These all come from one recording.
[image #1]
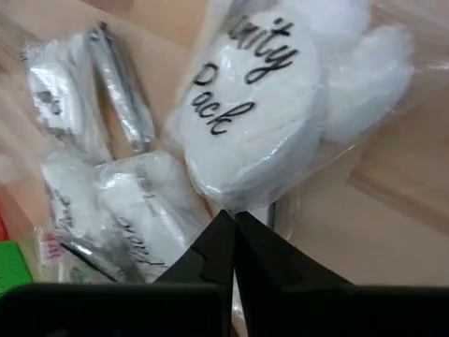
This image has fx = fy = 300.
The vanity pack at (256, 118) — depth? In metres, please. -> 0.088 metres
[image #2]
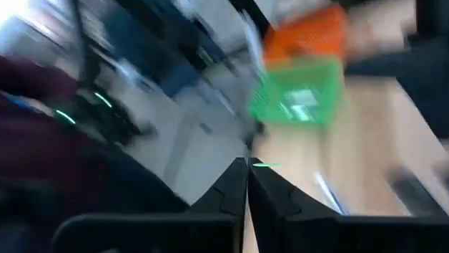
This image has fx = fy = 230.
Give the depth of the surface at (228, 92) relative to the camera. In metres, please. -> 2.071 metres
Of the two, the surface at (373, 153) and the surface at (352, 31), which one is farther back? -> the surface at (352, 31)
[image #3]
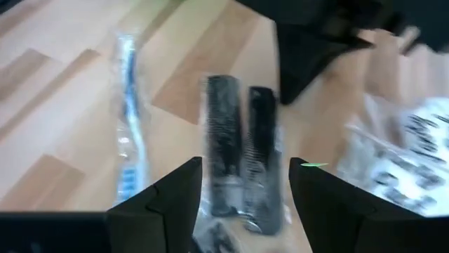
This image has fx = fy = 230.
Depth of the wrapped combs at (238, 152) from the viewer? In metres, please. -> 0.190 metres
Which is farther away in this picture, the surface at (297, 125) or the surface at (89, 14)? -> the surface at (89, 14)
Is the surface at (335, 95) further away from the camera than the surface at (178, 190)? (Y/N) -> Y
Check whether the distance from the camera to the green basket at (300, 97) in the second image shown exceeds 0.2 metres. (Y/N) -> Y
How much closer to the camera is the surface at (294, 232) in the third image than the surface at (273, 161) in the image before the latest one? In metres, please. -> 0.260 metres
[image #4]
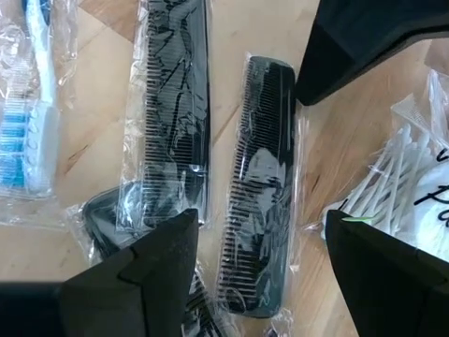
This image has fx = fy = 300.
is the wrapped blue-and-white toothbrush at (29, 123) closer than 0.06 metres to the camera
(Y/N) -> N
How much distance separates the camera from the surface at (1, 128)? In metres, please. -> 0.120 metres
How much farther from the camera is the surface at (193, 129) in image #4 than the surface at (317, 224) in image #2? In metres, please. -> 0.102 metres
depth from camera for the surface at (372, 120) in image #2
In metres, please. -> 0.348 metres
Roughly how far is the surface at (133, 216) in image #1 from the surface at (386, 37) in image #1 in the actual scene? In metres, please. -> 0.121 metres
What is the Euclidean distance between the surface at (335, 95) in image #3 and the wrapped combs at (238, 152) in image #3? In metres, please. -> 0.121 metres
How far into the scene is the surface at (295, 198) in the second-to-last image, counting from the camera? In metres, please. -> 0.098 metres
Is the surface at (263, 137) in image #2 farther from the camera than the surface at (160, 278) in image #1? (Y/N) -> Y
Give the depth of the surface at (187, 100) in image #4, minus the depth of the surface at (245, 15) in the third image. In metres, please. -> -0.126 metres
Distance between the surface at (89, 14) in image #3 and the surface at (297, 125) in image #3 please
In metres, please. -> 0.248 metres
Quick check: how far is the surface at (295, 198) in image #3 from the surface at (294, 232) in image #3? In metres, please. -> 0.085 metres
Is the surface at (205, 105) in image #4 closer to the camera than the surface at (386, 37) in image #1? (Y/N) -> N
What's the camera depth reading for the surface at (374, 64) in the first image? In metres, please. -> 0.077 metres
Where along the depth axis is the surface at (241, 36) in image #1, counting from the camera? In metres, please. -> 0.094 metres
